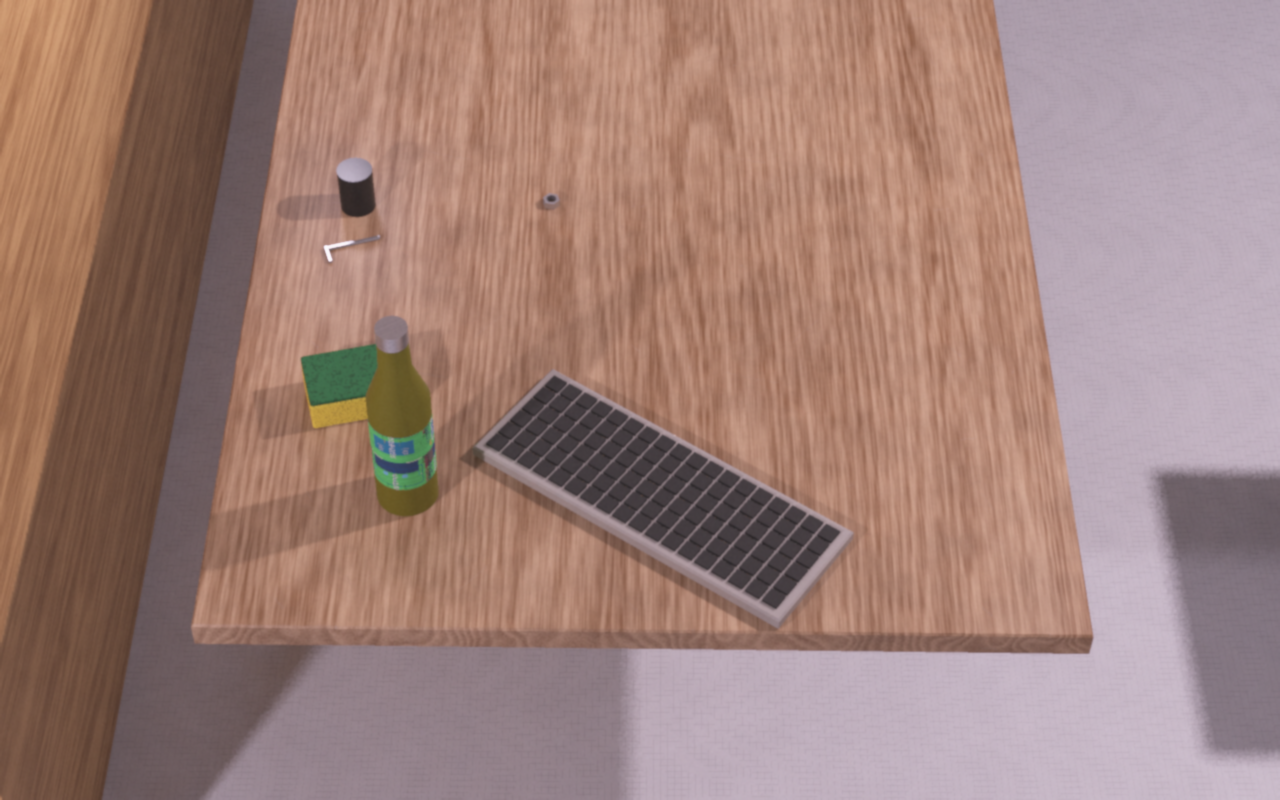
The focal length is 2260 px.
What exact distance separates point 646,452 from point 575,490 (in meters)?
0.084

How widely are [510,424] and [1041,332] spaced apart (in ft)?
1.849

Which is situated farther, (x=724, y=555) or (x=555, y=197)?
(x=555, y=197)

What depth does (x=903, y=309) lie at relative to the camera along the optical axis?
2.358m

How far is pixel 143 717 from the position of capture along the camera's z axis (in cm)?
280.1

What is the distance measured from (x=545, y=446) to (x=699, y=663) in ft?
2.432

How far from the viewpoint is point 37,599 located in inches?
94.95

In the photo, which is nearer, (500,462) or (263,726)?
(500,462)

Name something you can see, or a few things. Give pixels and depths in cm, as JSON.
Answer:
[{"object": "keyboard", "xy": [665, 497], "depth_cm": 216.4}, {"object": "hex key", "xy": [346, 245], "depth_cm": 240.7}]

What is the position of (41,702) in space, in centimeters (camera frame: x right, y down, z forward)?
(-64.5, 32.6, 243.4)

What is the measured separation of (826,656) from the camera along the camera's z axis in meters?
2.876

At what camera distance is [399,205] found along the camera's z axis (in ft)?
8.050

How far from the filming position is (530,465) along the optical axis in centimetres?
218.8

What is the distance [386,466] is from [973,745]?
1.005 meters

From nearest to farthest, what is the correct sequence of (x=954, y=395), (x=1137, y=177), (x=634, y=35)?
(x=954, y=395)
(x=634, y=35)
(x=1137, y=177)

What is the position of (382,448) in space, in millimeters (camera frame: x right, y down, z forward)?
(-239, 45, 2098)

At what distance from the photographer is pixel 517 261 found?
2399mm

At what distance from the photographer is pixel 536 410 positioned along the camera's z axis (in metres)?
2.236
